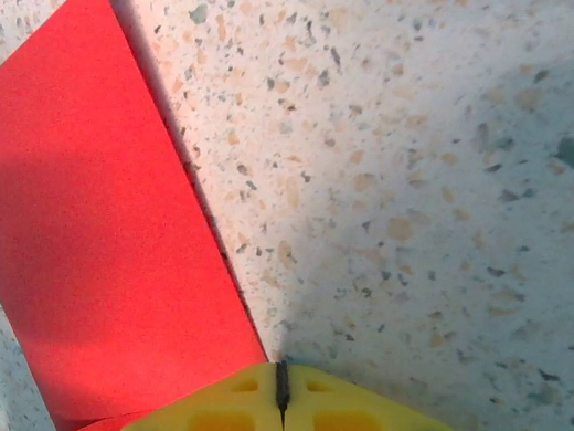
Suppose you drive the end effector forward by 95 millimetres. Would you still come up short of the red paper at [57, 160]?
Nope

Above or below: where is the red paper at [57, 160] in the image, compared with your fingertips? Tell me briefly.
In the image, the red paper at [57, 160] is above the fingertips.

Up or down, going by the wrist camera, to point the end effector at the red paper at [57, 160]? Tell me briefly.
Up, in the camera frame.

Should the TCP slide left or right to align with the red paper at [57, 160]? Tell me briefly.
For the red paper at [57, 160], it's left.

